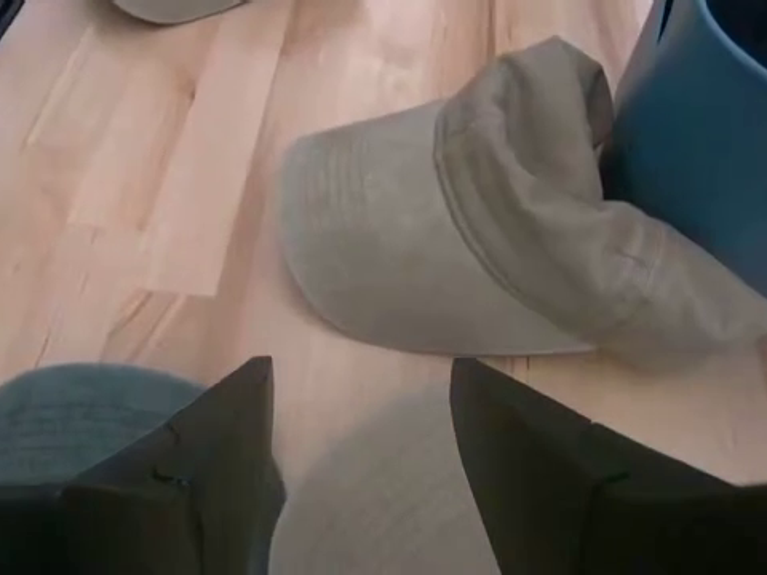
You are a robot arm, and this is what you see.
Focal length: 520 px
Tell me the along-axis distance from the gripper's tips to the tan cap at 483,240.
About 0.108 metres.
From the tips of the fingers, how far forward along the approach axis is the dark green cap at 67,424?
Around 0.060 metres forward.
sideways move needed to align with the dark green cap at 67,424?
Looks like 0.102 metres left.
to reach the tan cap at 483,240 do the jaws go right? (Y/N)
Y
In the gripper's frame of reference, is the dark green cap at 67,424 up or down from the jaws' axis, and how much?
Shift 0.054 metres down.
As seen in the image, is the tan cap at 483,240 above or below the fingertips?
In the image, the tan cap at 483,240 is above the fingertips.
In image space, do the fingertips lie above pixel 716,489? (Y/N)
Y.
